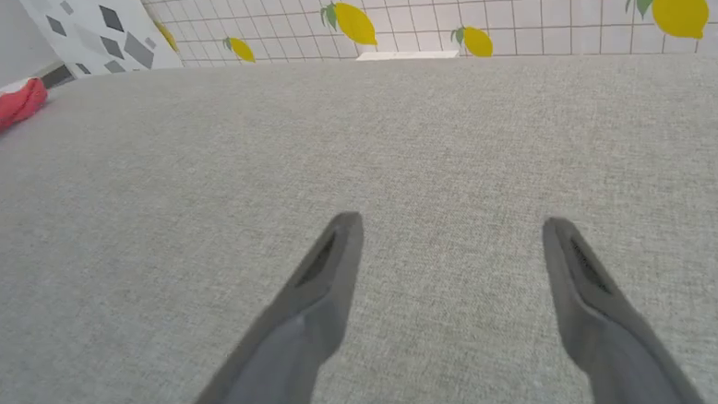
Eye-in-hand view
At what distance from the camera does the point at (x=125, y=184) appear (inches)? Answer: 11.4 inches.
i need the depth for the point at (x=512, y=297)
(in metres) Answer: 0.150 metres.
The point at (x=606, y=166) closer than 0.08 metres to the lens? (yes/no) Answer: No.
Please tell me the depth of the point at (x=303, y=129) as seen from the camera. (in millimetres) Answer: 283 millimetres.
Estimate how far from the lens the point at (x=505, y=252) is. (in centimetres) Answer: 16.4 centimetres.
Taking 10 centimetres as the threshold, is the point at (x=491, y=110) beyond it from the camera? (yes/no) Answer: Yes.
